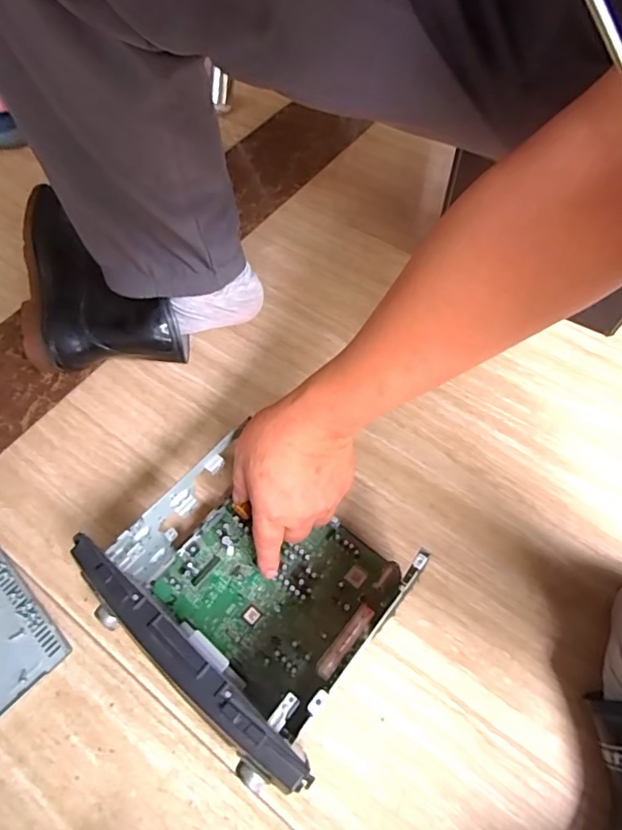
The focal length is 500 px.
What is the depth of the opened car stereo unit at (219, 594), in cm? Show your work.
Endpoints: (74, 536), (322, 703)
Physical span ≈ 23.0 cm
Span in the image = √((322 − 74)² + (703 − 536)²) = 299 px
Depth = focal length × physical span / span in the image = 500 × 23.0 / 299 = 38.5 cm
